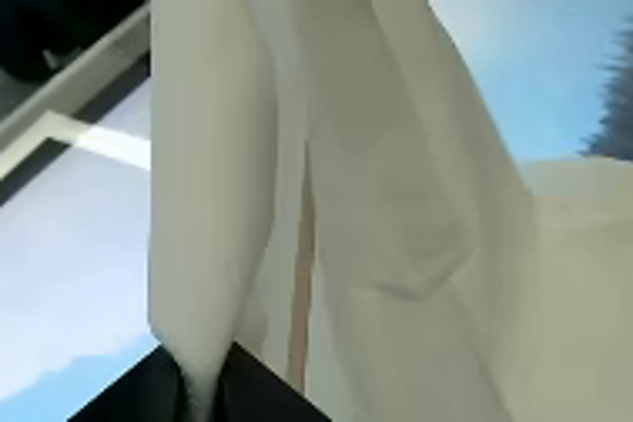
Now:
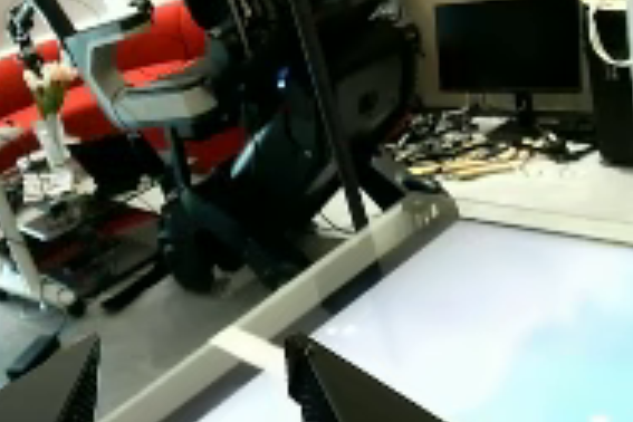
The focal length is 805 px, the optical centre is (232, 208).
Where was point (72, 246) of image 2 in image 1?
out of view
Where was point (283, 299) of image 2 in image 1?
[83, 59]
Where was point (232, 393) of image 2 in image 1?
[27, 172]
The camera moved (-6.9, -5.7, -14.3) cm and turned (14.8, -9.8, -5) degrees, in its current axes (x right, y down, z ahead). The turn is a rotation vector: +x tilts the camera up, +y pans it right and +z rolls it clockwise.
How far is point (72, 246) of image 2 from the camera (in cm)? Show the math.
Match in image 1: out of view, so can't triangulate
Depth ≈ 353.3 cm
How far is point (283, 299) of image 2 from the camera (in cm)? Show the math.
Match in image 1: (83, 59)
Lens distortion: small
Without the rotation = (83, 59) rotated by (-14.8, 9.8, 5) degrees = (228, 264)
Shift in x = 228 - 283 = -55 px
Pixels from centre = 228 - 232 = -4 px
Depth = (focal length × move right - pixels from centre × move ahead) / shift = (805 × (-6.9) - (-4) × (-14.3)) / (-55) = (-5554.5 - 57.2) / (-55) = -5611.7 / (-55) = 102.0 cm
